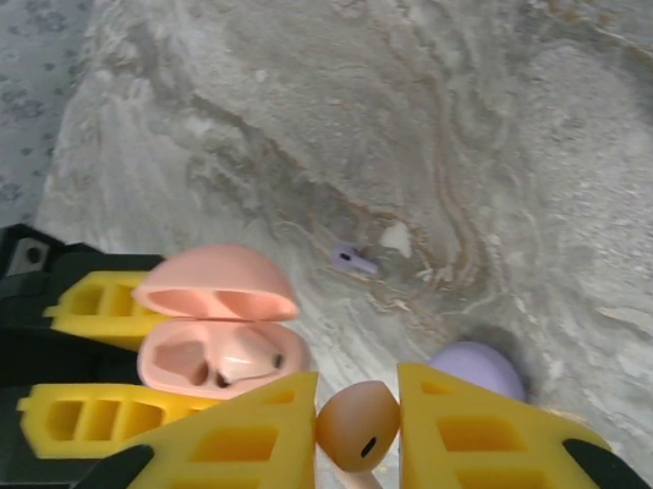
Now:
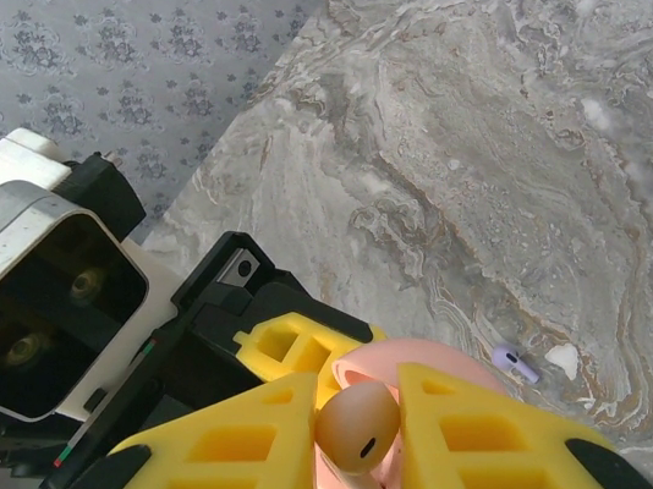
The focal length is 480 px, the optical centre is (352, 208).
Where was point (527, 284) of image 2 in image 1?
[349, 174]
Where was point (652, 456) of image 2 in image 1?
[490, 306]
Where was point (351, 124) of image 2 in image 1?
[164, 71]
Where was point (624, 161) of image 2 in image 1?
[406, 9]
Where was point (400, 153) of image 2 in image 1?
[212, 84]
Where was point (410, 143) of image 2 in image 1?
[218, 70]
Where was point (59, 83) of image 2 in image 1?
out of view
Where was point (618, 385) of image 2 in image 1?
[448, 247]
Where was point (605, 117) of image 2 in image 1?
out of view
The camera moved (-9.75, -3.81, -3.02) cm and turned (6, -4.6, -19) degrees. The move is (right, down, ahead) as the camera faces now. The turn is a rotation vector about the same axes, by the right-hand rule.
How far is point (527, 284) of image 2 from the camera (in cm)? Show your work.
In image 1: (349, 174)
Lens distortion: small
Without the rotation = (349, 174) rotated by (-6, 4.6, 19) degrees = (390, 231)
Shift in x = 390 - 527 = -137 px
Pixels from centre = 390 - 352 = 38 px
Depth = (focal length * move right - pixels from centre * move ahead) / shift = (480 * (-9.75) - 38 * (-3.02)) / (-137) = (-4680 - (-114.76)) / (-137) = -4565.24 / (-137) = 33.3 cm
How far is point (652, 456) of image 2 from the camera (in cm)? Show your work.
In image 1: (490, 306)
Lens distortion: small
Without the rotation = (490, 306) rotated by (-6, 4.6, 19) degrees = (487, 411)
Shift in x = 487 - 652 = -165 px
Pixels from centre = 487 - 352 = 135 px
Depth = (focal length * move right - pixels from centre * move ahead) / shift = (480 * (-9.75) - 135 * (-3.02)) / (-165) = (-4680 - (-407.7)) / (-165) = -4272.3 / (-165) = 25.9 cm
